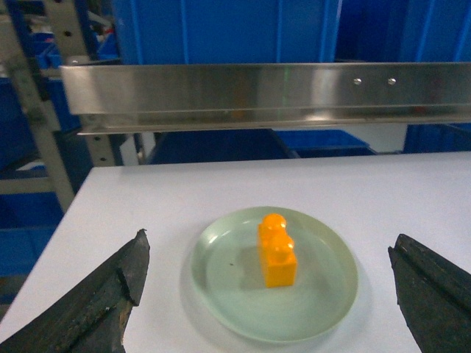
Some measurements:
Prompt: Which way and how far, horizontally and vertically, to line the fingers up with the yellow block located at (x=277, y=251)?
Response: Right by 2.8 cm / down by 13.5 cm.

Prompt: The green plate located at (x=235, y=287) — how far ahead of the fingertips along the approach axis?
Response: 13.8 cm.

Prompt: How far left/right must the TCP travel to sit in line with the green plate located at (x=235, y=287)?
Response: Left by 1.3 cm.

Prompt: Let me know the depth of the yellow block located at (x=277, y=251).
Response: 29.1 cm.

